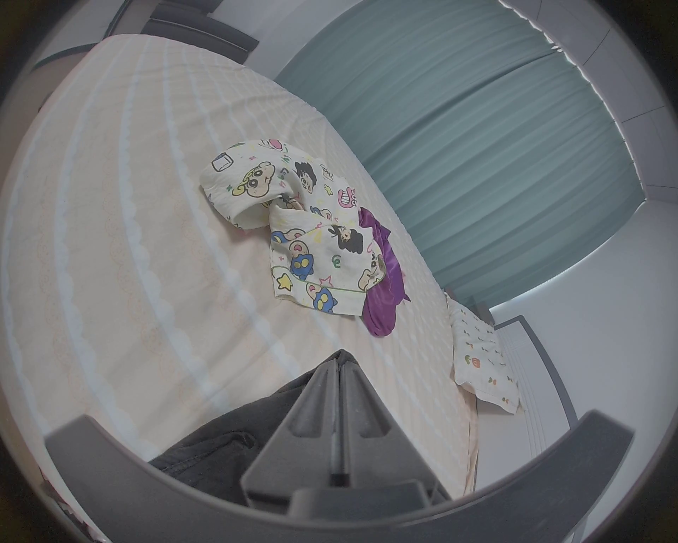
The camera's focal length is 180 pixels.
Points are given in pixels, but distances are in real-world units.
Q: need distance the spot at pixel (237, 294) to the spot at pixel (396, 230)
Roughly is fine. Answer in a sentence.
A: Measured point to point, the spot at pixel (237, 294) and the spot at pixel (396, 230) are 820 millimeters apart.
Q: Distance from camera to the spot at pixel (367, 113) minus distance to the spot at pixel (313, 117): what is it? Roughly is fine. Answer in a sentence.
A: Taking the spot at pixel (313, 117) as the reference, the spot at pixel (367, 113) is farther away by 374 millimeters.
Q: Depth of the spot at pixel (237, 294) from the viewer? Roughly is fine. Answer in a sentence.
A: The range from the camera to the spot at pixel (237, 294) is 178 millimeters.
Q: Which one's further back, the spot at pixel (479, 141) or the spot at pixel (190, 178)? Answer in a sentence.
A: Seen from the camera, of the spot at pixel (479, 141) and the spot at pixel (190, 178) the further one is the spot at pixel (479, 141).
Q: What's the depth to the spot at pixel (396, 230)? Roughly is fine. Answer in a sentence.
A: From the lens, the spot at pixel (396, 230) is about 864 millimeters away.
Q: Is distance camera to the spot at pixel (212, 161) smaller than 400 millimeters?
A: Yes.
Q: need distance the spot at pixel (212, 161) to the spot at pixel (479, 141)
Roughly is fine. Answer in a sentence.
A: The vector from the spot at pixel (212, 161) to the spot at pixel (479, 141) has a length of 1660 millimeters.
